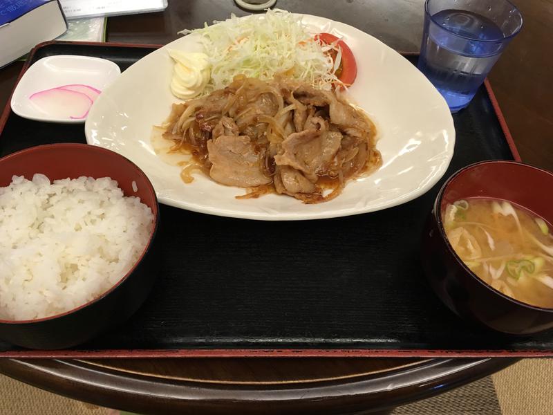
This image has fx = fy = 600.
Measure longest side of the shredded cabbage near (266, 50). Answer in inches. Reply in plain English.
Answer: The true length of the shredded cabbage near (266, 50), not its pixel size, is 5.3 inches.
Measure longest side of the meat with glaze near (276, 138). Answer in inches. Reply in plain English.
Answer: The true length of the meat with glaze near (276, 138), not its pixel size, is 6.1 inches.
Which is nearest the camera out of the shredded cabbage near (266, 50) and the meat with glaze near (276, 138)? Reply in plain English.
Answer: Of the shredded cabbage near (266, 50) and the meat with glaze near (276, 138), the one in front from the camera's view is the meat with glaze.
